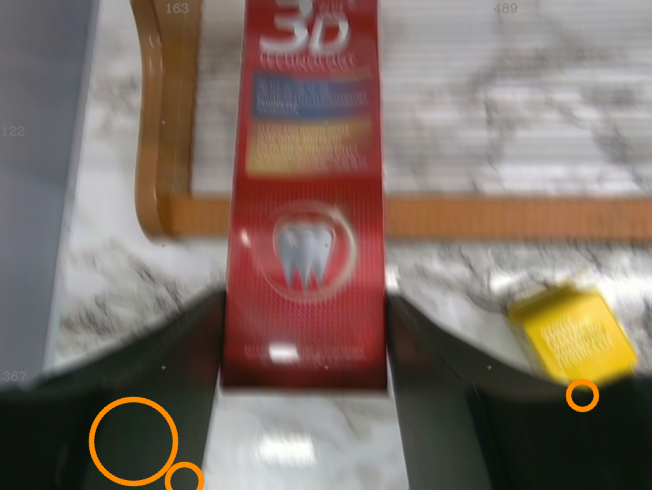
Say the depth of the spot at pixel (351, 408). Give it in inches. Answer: ~8.4in.
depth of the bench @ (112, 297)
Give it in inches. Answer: ~9.1in.
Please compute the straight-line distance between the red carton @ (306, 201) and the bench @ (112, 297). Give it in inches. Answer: ~5.9in.
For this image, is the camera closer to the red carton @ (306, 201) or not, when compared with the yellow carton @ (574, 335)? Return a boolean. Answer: True
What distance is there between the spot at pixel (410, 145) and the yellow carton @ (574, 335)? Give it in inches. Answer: ~4.8in.
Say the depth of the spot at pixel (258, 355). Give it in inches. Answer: ~5.2in.
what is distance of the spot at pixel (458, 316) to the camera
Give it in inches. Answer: ~8.5in.
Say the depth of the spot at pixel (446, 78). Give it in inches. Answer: ~9.0in.
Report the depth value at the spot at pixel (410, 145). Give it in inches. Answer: ~8.9in.
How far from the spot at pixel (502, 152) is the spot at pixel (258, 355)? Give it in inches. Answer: ~6.7in.
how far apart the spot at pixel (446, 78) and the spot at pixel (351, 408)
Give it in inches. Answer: ~7.3in.
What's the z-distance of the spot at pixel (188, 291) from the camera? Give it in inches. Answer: ~9.0in.
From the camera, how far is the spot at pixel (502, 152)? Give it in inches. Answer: ~8.7in.
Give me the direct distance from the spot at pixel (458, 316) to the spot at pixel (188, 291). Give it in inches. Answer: ~5.7in.
